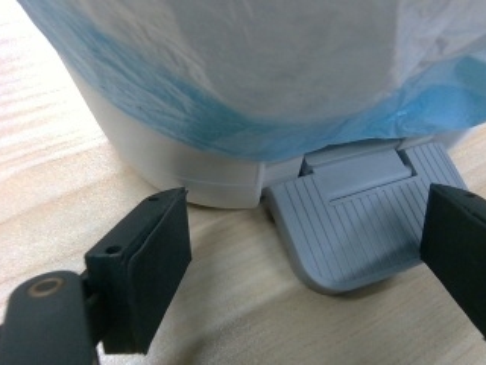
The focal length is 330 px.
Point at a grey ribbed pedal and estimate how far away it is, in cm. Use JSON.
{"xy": [348, 210], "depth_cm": 11.0}
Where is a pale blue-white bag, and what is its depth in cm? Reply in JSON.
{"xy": [266, 79], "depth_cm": 6.0}
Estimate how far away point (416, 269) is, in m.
0.115
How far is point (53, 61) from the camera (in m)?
0.153
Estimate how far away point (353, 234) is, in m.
0.107
